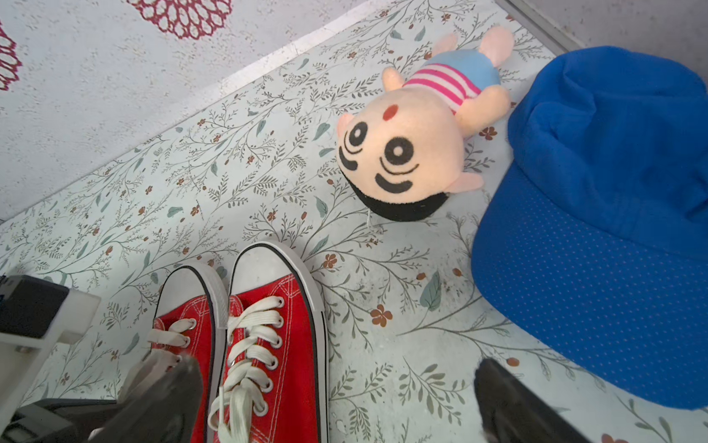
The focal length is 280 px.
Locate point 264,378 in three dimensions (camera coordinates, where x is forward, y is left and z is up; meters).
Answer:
(0.206, 0.066, -0.107)

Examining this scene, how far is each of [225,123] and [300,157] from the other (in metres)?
0.20

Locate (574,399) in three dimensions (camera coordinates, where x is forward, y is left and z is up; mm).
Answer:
(202, -148, -112)

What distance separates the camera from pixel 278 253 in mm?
276

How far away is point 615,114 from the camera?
0.23 meters

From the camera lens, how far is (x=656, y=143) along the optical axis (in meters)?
0.23

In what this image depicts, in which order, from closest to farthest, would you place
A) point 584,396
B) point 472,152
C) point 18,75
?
point 584,396 → point 472,152 → point 18,75

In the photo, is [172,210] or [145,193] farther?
[145,193]

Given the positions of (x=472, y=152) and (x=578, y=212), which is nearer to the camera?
(x=578, y=212)

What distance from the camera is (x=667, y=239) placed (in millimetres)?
199

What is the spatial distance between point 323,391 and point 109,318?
0.34 m

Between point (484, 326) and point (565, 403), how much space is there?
0.204ft

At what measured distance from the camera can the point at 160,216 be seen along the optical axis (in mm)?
434

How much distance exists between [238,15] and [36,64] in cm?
35.9

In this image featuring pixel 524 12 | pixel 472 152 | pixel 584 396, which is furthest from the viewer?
pixel 524 12

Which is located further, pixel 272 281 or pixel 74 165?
pixel 74 165

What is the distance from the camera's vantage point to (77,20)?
16.87 inches

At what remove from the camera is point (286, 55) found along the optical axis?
53.0 centimetres

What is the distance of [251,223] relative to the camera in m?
0.36

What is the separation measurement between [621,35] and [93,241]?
0.79m

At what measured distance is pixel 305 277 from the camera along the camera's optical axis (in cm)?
27.2

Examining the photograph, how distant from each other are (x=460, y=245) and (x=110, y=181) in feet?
2.13

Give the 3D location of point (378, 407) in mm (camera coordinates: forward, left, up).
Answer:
(231, -18, -138)
